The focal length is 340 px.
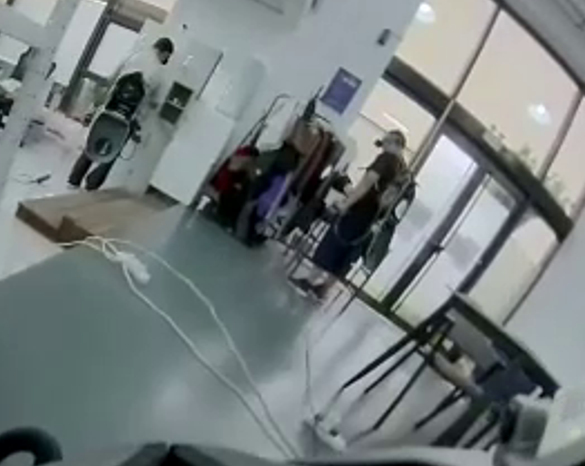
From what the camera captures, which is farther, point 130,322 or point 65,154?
point 65,154

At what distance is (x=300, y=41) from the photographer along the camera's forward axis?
12.542ft

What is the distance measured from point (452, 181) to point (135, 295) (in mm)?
4443

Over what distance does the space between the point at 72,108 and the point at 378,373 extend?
15.069ft

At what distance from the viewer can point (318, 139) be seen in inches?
142.34

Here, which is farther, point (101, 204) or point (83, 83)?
point (83, 83)

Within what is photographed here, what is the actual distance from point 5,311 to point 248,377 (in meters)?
0.935

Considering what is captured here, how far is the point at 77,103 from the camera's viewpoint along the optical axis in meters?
3.762

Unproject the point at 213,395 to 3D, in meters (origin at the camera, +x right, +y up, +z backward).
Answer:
(-0.235, -0.540, -1.019)

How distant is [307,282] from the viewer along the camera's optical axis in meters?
3.165

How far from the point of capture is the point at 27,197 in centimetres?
197.6

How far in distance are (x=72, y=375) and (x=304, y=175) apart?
3208 mm

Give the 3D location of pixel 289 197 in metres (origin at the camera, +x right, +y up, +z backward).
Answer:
(-0.030, 0.380, -3.718)

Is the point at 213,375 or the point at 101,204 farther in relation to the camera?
the point at 101,204

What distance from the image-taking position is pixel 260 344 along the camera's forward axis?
1.609m

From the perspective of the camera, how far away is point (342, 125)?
4019 mm

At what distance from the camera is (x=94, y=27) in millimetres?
3648

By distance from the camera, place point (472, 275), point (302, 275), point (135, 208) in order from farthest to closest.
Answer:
point (472, 275) > point (302, 275) > point (135, 208)

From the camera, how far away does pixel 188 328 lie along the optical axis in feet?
4.243

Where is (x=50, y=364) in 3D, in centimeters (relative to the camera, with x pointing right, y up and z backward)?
(-59.5, -33.7, -65.7)

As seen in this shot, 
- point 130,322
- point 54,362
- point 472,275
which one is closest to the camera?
point 54,362

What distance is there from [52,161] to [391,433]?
12.492 feet

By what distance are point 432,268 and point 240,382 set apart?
4122mm
